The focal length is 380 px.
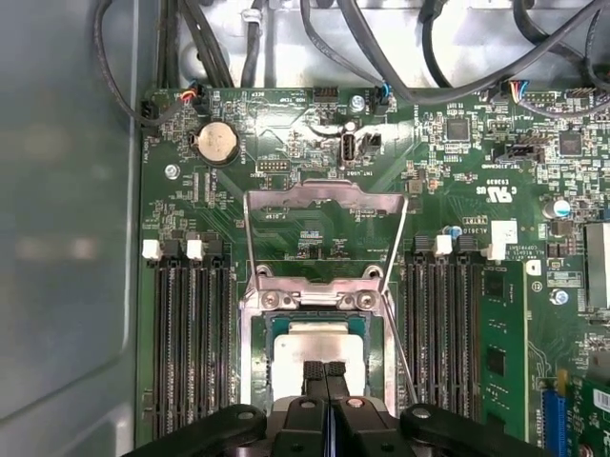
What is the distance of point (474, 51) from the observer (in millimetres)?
210

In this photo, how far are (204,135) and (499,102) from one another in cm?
15.3

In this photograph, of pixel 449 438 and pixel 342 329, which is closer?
pixel 449 438

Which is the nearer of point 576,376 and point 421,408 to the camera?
point 421,408

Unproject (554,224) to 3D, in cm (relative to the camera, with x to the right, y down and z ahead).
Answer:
(12.6, -0.4, 18.8)

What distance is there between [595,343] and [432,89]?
0.15 m

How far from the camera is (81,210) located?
146 millimetres

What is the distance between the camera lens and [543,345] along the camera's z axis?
186mm

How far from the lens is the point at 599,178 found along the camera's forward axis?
191mm

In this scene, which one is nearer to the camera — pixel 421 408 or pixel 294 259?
pixel 421 408

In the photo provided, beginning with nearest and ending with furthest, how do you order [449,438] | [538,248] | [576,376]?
[449,438] < [576,376] < [538,248]

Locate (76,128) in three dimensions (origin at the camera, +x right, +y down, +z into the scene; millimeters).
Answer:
(-86, -40, 143)

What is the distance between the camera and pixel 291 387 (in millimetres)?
173

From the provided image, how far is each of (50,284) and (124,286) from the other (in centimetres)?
5.3

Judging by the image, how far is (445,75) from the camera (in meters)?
0.21

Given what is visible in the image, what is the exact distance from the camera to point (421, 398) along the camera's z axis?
0.18m

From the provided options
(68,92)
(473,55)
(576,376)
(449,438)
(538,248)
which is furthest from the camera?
(473,55)

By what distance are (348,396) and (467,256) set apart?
9.3cm

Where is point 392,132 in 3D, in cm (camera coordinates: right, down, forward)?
(4.6, -5.1, 19.3)

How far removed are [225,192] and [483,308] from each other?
0.14 m

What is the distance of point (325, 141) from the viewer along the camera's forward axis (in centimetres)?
19.3

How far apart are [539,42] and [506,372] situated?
15.9 cm

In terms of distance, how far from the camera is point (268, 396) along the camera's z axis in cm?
18.2
